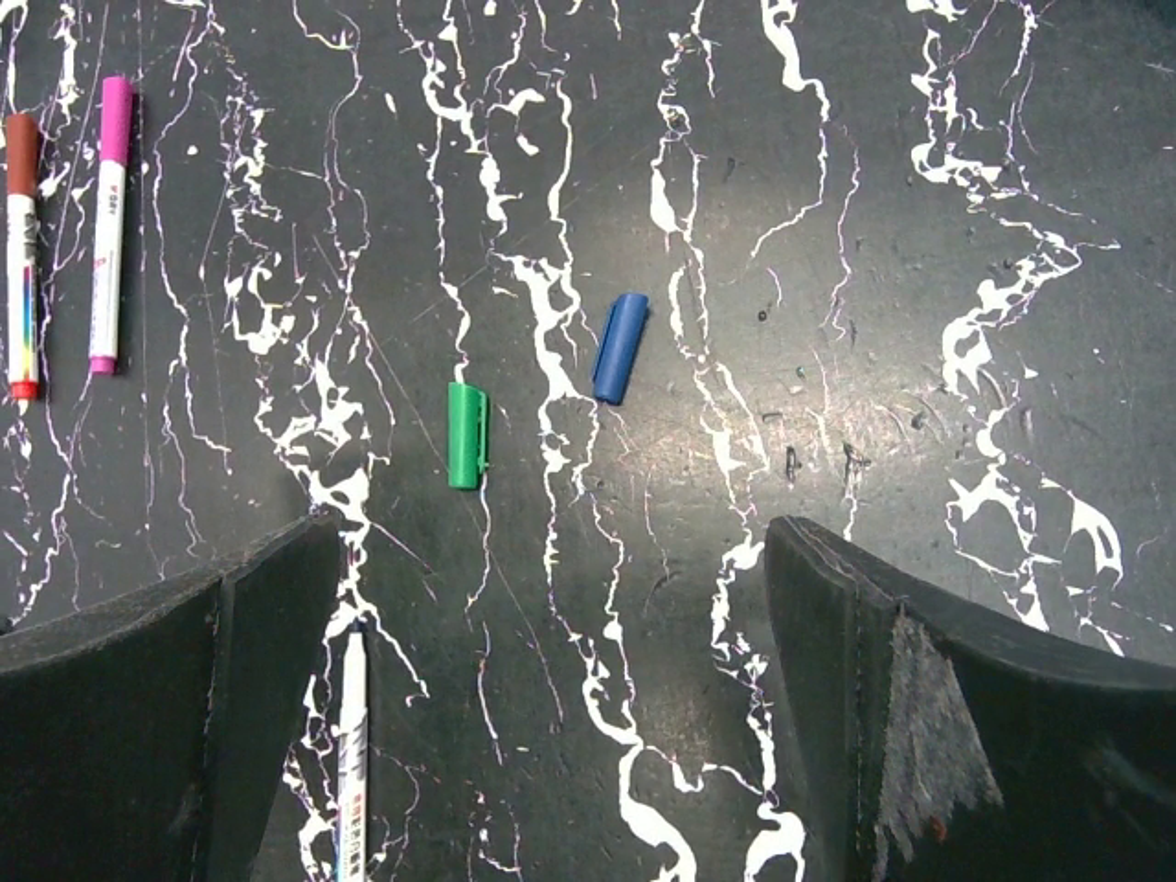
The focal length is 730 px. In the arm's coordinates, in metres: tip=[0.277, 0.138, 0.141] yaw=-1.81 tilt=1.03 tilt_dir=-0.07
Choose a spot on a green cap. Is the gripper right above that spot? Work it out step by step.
Green cap: at (467, 403)
Spot straight below the gripper: (650, 534)
Offset right in the image ≈ -0.069 m
Offset up in the image ≈ 0.051 m
Image right, in the arm's axes = (cos(yaw), sin(yaw)) = (cos(-1.81), sin(-1.81)) = (-0.237, -0.972)
Image up, in the arm's axes = (-sin(yaw), cos(yaw)) = (0.972, -0.237)
Move = offset right × image right + offset up × image up = -0.069 × (-0.237, -0.972) + 0.051 × (0.972, -0.237) = (0.066, 0.055) m
Goal = tip + move = (0.277, 0.138) + (0.066, 0.055) = (0.343, 0.193) m
Distance to move = √(0.066² + 0.055²) = 0.086 m
Lined up (within 0.02 m)? 0.086 ≥ 0.02, so no
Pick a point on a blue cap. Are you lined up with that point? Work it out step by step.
Blue cap: at (631, 307)
Spot straight below the gripper: (650, 534)
Offset right in the image ≈ -0.004 m
Offset up in the image ≈ 0.085 m
Image right, in the arm's axes = (cos(yaw), sin(yaw)) = (cos(-1.81), sin(-1.81)) = (-0.237, -0.972)
Image up, in the arm's axes = (-sin(yaw), cos(yaw)) = (0.972, -0.237)
Move = offset right × image right + offset up × image up = -0.004 × (-0.237, -0.972) + 0.085 × (0.972, -0.237) = (0.084, -0.016) m
Goal = tip + move = (0.277, 0.138) + (0.084, -0.016) = (0.361, 0.122) m
Distance to move = √(0.084² + (-0.016)²) = 0.086 m
Lined up (within 0.02 m)? 0.086 ≥ 0.02, so no
